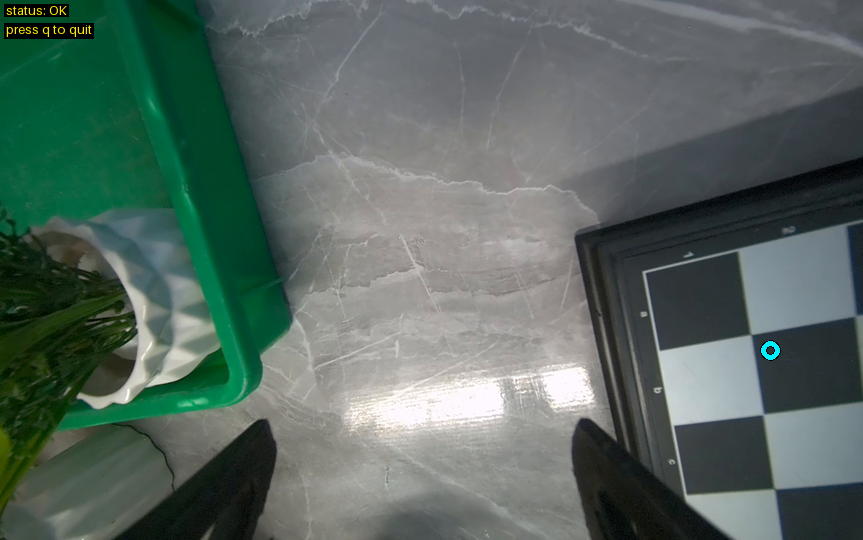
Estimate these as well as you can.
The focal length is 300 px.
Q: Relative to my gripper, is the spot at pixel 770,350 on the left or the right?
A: right
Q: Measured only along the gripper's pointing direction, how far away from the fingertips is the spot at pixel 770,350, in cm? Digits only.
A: 3.9
